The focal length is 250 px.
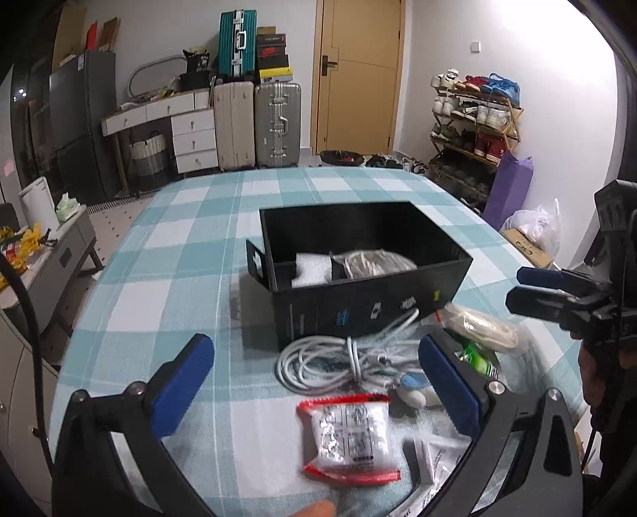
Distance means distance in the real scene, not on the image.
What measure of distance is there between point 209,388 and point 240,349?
0.04 meters

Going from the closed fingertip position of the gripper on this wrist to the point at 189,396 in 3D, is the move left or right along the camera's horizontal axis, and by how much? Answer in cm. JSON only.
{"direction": "left", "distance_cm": 5.0}

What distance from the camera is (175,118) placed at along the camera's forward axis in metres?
1.35

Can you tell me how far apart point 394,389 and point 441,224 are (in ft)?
1.07

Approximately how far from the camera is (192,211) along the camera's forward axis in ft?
1.25

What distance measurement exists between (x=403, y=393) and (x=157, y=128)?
240.6 centimetres

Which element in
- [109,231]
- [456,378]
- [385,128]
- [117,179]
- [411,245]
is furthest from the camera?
[385,128]

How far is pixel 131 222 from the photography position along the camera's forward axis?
1239 millimetres

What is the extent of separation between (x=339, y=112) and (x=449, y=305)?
242.7 cm

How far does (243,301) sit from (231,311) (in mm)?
17

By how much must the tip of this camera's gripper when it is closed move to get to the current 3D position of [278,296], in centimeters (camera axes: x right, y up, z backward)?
(-2.4, 1.5, -2.1)

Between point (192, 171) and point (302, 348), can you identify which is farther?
point (192, 171)

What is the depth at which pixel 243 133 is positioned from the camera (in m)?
1.58

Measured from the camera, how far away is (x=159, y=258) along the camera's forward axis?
28.0 centimetres

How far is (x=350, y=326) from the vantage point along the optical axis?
19.5cm

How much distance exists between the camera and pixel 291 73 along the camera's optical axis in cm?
144.1

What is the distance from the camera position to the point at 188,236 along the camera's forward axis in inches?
12.68

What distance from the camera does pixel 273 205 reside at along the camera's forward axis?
1.332ft

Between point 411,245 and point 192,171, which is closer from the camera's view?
point 411,245

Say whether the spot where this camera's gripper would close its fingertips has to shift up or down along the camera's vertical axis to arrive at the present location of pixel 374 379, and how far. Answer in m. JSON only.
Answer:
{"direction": "down", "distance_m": 0.045}

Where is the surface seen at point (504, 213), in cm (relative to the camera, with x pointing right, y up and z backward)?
(109.1, 29.7, -109.3)

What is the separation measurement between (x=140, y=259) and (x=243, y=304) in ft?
0.60

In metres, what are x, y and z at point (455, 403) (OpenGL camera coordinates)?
(0.050, -0.051, -0.068)

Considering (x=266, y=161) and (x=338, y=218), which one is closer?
(x=338, y=218)

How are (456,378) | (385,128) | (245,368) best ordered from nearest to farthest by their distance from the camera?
(456,378), (245,368), (385,128)

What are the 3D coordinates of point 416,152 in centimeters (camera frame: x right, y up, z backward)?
(99.0, 111.5, -212.0)

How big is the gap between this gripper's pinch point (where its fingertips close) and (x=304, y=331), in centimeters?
5.4
